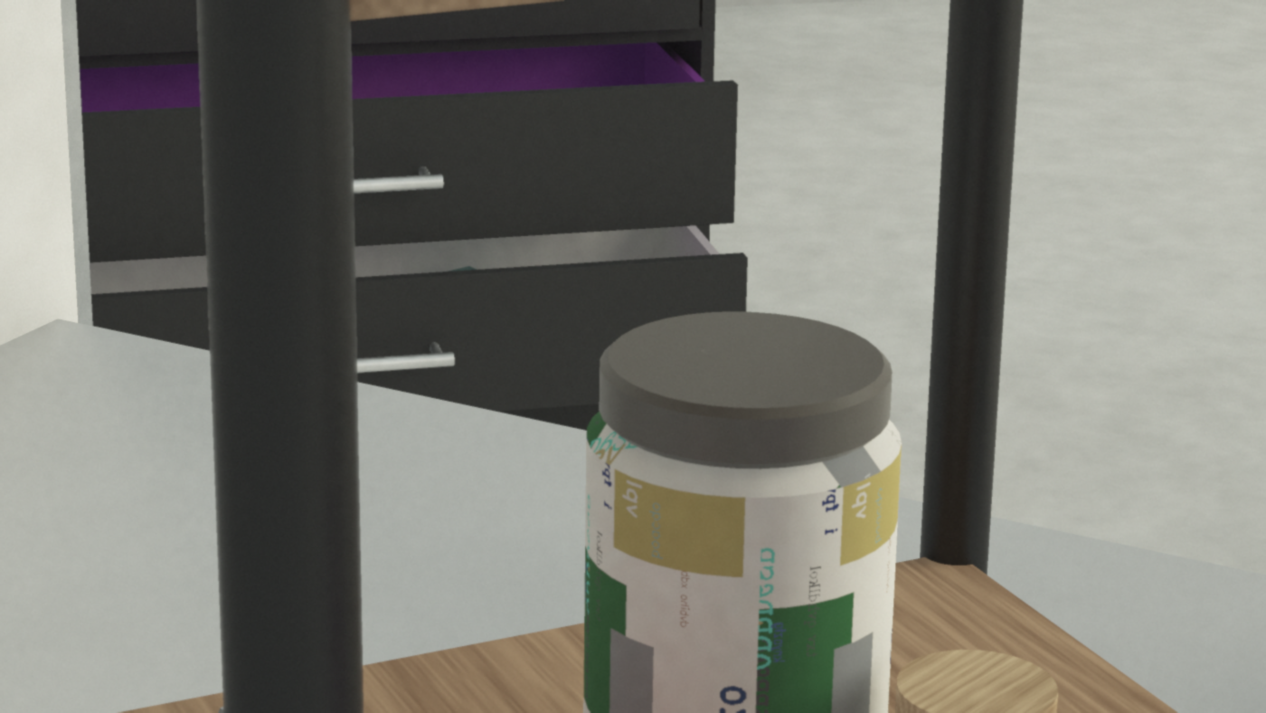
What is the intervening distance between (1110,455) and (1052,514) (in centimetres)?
15.5

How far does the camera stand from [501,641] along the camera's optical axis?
0.829 meters

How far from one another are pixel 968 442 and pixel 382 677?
191mm

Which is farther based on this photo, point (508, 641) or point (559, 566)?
point (559, 566)

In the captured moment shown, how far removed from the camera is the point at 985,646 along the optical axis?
0.830 m

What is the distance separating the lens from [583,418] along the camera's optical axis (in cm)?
254.3

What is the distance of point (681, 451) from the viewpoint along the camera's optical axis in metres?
0.667

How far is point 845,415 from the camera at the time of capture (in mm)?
669

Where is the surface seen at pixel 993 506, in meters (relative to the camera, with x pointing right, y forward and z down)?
(0.316, 2.544, 0.131)

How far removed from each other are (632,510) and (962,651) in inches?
3.52

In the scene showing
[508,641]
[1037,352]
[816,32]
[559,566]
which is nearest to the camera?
[508,641]

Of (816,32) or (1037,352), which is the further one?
(816,32)

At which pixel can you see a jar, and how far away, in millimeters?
(741, 519), 666 millimeters

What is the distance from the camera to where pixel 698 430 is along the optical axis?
66.4cm

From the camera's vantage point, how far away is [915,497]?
256.0cm

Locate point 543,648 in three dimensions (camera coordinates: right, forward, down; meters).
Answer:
(-0.025, 0.825, 0.083)

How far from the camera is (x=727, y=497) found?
665 mm

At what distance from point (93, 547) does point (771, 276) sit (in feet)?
7.305
